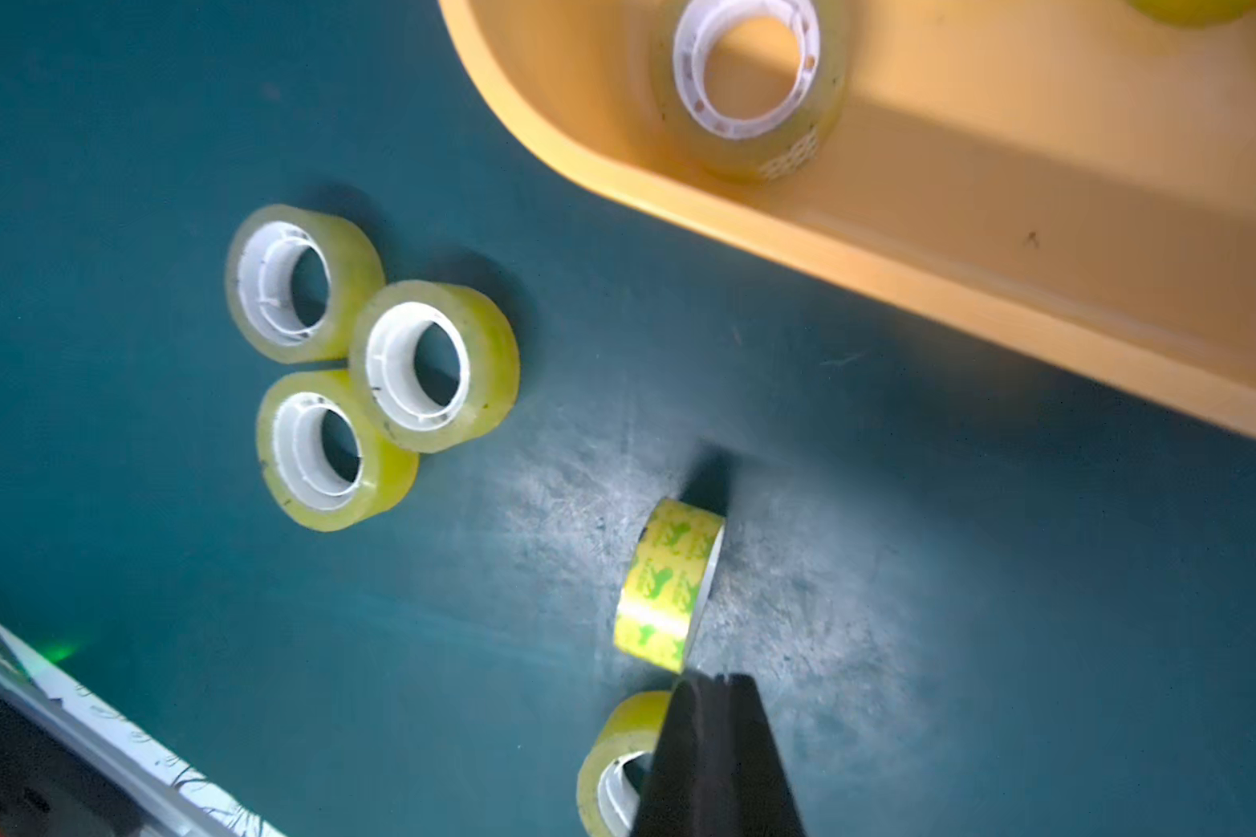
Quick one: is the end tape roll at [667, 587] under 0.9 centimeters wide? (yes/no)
No

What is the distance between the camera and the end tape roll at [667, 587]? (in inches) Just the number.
5

